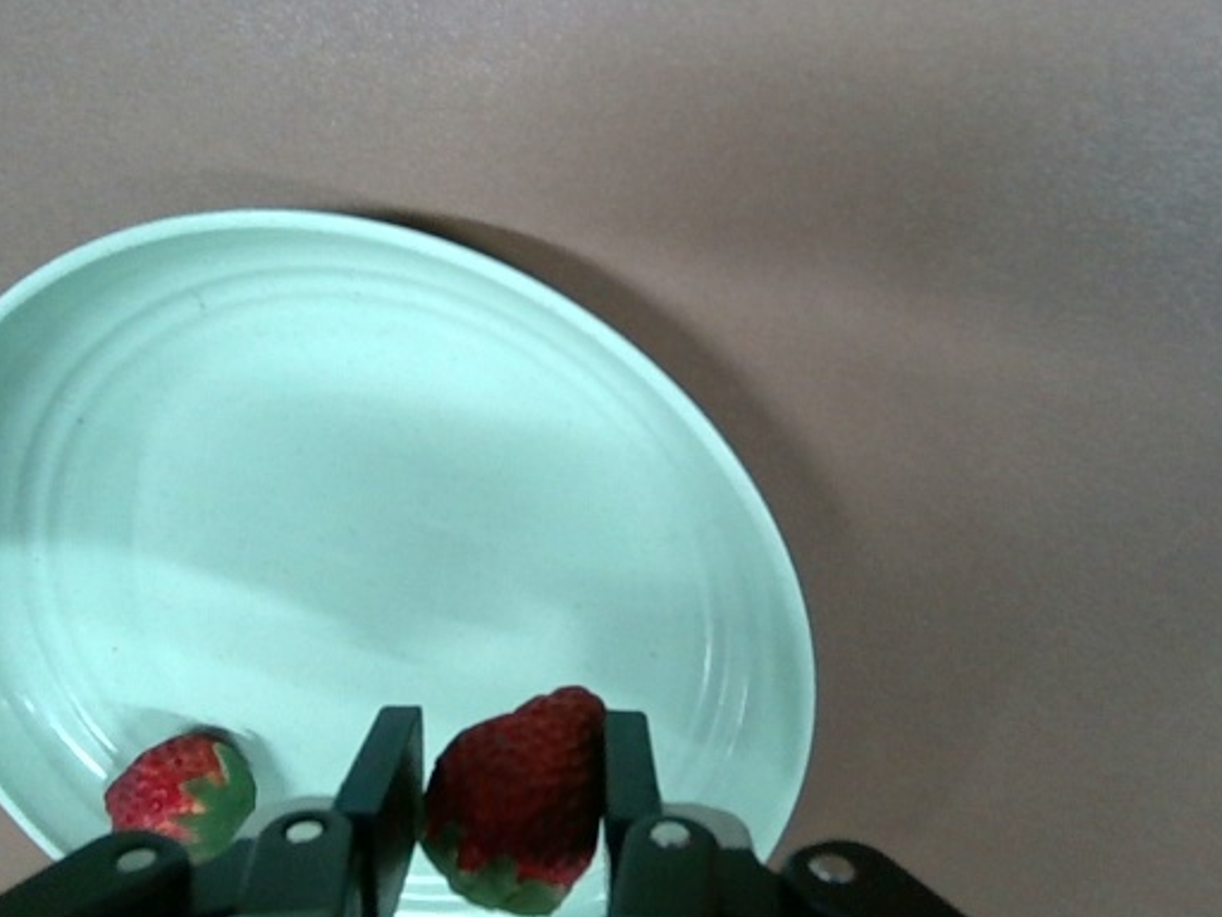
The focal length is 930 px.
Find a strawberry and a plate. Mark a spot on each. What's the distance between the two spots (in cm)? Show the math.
Strawberry: at (514, 796), depth ≈ 14.1 cm
Plate: at (275, 464), depth ≈ 20.0 cm
Offset in the image plane ≈ 7.4 cm
Depth offset = 20.0 - 14.1 = 5.9 cm
Straight-line distance = sqrt(offset in the image plane^2 + depth offset^2) = sqrt(7.4^2 + 5.9^2) = 9.5 cm
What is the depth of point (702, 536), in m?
0.183
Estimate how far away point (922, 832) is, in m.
0.218
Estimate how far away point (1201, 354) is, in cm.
16.8
